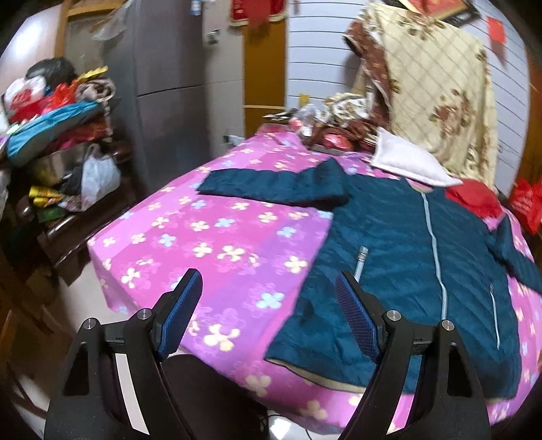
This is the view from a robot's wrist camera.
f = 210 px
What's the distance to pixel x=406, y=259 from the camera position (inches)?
About 13.0 in from the camera.
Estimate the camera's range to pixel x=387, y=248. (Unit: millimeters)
It's roughly 361 mm from the lens.
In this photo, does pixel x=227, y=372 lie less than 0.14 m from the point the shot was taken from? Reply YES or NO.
NO
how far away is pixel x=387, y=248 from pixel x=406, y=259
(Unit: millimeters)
The distance is about 45 mm.
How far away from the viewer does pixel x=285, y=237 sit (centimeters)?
Estimated at 42.7 cm.
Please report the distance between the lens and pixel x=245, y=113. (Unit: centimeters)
About 142.1 cm.
